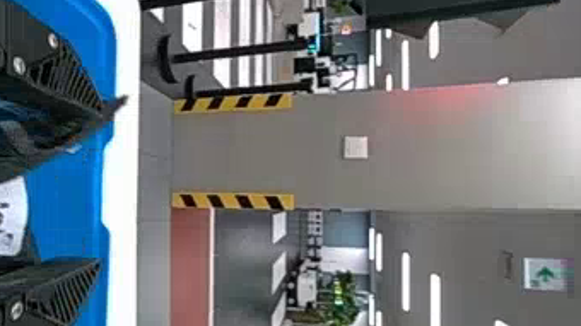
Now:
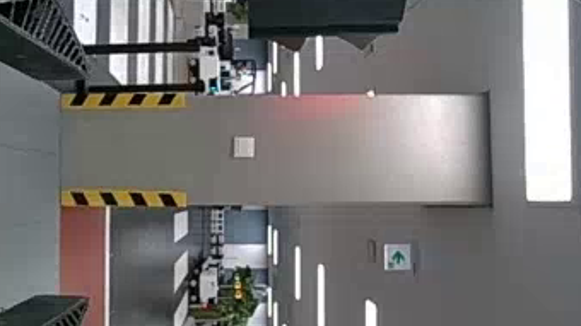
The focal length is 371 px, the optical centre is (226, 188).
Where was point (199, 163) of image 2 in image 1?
[306, 164]
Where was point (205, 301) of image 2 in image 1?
[304, 305]
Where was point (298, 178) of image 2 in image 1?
[419, 180]
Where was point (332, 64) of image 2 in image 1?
[449, 51]
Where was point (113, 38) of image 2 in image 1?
[217, 43]
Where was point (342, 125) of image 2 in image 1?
[475, 119]
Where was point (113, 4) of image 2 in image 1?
[217, 10]
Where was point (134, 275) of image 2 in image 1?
[235, 275]
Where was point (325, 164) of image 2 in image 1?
[453, 165]
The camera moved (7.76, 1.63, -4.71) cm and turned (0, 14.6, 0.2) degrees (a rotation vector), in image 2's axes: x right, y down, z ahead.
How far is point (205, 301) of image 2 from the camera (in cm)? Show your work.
Match in image 1: (304, 305)
Lens distortion: small
Without the rotation = (304, 305) rotated by (0, -14.6, -0.2) degrees = (209, 303)
Disparity in x = 209 - 205 = 4 px, too small to triangulate
Depth by eye ~ 917.6 cm
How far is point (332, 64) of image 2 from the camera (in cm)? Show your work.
Match in image 1: (449, 51)
Lens distortion: small
Without the rotation = (449, 51) rotated by (0, -14.6, -0.2) degrees = (335, 65)
Disparity in x = 335 - 332 = 3 px, too small to triangulate
Depth by eye ~ 581.4 cm
